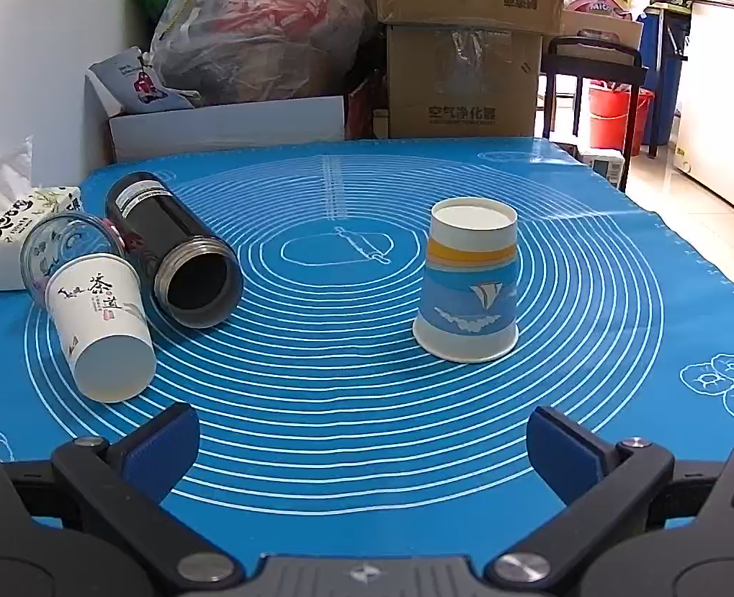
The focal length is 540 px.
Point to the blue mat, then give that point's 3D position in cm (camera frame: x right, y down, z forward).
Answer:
(352, 404), at (-0.8, 5.8, 29.5)

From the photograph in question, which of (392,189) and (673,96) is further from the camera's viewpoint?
(673,96)

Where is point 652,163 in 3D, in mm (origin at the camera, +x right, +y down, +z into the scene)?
(1301, -606, 2147)

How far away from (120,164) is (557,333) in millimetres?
643

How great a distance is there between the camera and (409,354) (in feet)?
1.09

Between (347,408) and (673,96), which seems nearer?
(347,408)

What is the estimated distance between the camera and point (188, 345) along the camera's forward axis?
34.3 centimetres

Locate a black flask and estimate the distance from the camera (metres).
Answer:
[176,252], 0.331 metres

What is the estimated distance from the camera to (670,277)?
15.86 inches

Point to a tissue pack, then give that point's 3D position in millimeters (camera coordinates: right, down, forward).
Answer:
[6, 238], at (-308, -49, 384)

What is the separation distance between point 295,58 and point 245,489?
0.67m

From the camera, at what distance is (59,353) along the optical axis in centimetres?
33.4

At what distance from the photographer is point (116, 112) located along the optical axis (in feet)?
2.42

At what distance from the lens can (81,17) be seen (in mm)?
620

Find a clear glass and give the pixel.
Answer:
(68, 249)

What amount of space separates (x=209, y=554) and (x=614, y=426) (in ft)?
0.85

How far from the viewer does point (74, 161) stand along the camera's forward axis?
647 millimetres

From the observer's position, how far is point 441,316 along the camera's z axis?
12.54 inches

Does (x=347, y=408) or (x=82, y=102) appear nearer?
(x=347, y=408)

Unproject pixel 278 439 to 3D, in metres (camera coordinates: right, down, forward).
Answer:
(-0.046, 0.074, 0.272)

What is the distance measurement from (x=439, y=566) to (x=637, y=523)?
37mm
